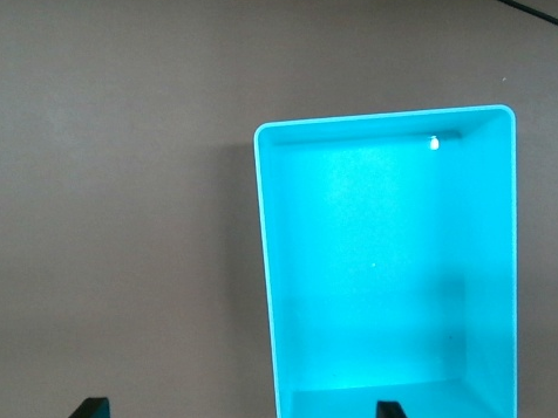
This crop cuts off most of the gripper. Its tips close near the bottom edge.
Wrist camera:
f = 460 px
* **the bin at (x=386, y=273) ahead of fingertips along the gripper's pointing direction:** 36 cm
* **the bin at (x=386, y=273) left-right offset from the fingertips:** Right 14 cm
